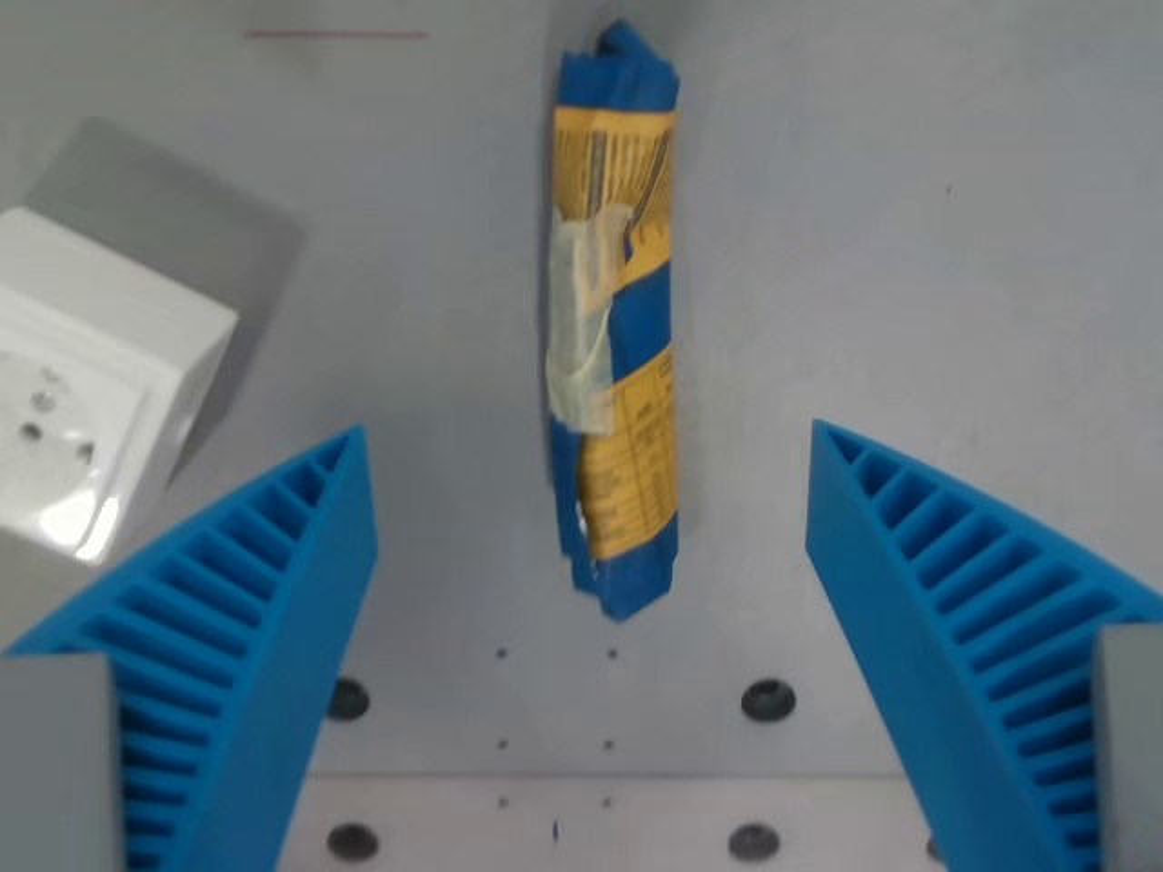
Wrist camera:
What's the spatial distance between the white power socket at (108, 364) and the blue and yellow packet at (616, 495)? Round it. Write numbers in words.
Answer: five inches
